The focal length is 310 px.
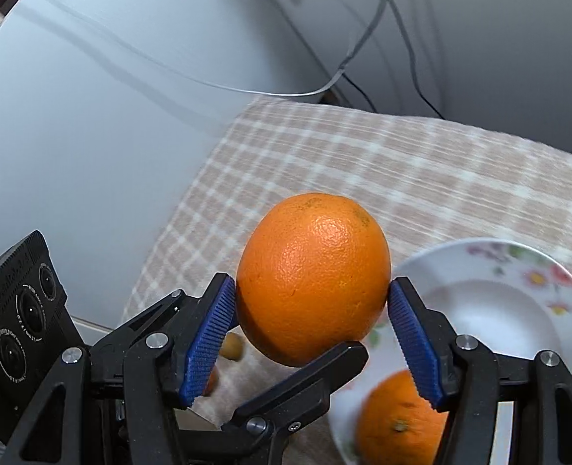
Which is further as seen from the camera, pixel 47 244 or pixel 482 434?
pixel 47 244

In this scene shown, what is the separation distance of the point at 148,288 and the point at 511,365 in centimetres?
43.8

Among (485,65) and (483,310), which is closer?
(483,310)

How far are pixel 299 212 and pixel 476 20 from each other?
1.109ft

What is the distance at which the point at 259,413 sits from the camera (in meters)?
0.092

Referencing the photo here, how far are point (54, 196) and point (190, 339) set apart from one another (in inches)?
15.51

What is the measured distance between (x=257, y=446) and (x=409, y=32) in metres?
0.453

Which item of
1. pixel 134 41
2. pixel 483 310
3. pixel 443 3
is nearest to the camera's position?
pixel 483 310

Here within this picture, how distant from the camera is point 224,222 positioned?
1.212 ft

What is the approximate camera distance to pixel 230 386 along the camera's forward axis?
0.267 metres

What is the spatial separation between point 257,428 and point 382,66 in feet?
1.660

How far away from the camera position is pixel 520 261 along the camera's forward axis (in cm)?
14.4

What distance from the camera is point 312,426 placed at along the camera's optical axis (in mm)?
206

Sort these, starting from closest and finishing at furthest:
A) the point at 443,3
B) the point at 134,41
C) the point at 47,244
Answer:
the point at 443,3
the point at 134,41
the point at 47,244

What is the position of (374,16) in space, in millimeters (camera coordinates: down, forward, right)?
(-299, 333, 119)

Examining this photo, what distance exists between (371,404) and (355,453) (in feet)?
0.161

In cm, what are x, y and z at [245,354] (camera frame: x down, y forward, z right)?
(11.6, 27.3, -3.9)

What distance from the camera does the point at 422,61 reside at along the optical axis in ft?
1.193

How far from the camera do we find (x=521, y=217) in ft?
0.576

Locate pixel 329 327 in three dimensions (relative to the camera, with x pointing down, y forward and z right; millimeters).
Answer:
(33, 103, 15)

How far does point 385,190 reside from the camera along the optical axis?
0.256 meters

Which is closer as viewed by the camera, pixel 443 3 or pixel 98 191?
pixel 443 3

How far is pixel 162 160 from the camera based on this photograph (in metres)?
0.421
